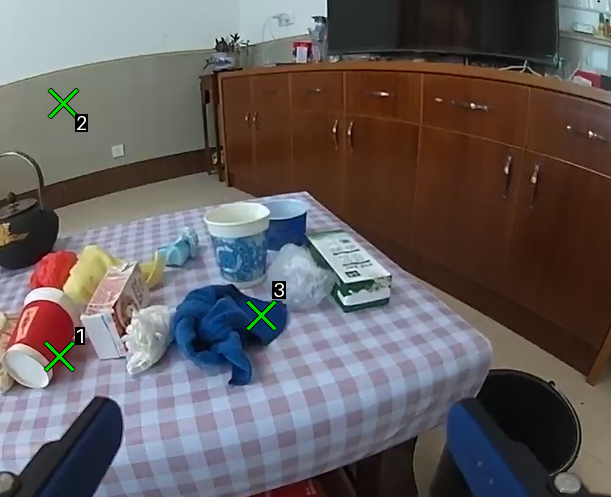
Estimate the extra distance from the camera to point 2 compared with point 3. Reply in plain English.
Point 2 is farther from the camera than point 3 by 173.9 cm.
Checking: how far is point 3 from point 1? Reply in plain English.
Point 3 and point 1 sit about 20.8 cm from each other.
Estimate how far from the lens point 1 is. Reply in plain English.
Looking through the camera, point 1 is about 29.7 cm away.
